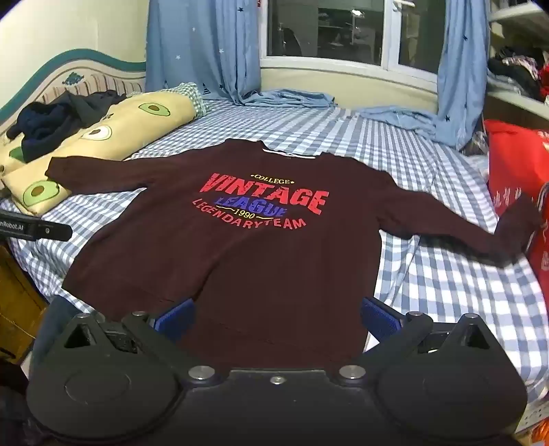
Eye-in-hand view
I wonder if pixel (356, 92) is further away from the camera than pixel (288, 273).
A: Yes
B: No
A: Yes
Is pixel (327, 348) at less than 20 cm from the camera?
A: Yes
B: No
B: No
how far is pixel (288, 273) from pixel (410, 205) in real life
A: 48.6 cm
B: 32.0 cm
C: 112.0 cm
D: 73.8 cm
B: 32.0 cm
